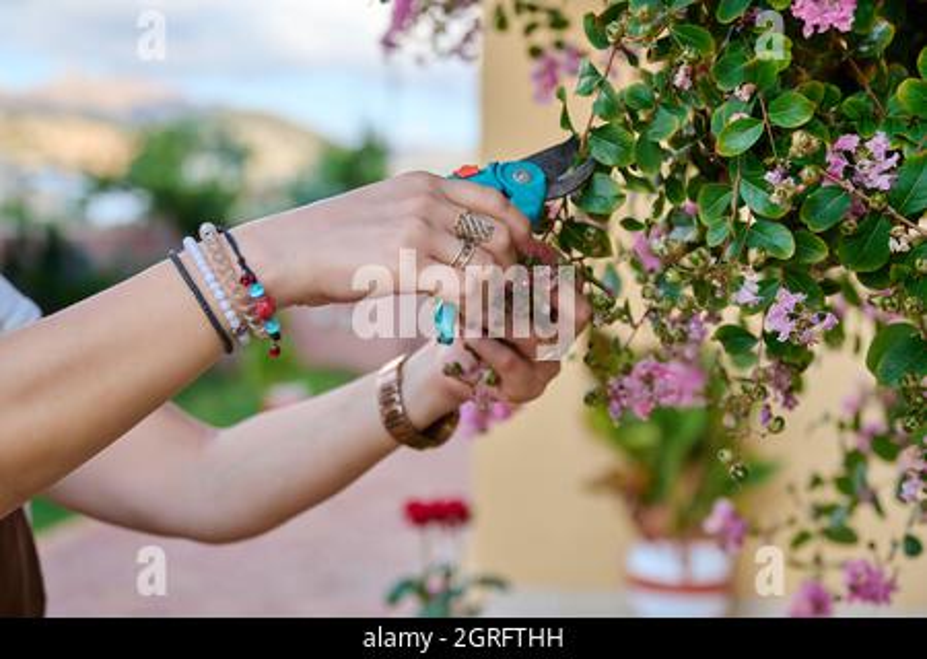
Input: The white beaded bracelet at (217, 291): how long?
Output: 2.4in, roughly.
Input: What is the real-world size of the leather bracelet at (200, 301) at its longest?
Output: That's around 2.4in.
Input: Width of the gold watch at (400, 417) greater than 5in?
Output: no
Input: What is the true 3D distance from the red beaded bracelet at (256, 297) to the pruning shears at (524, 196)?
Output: Just about 6.2in.
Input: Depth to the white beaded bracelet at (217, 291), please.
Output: The depth is 40.7in.
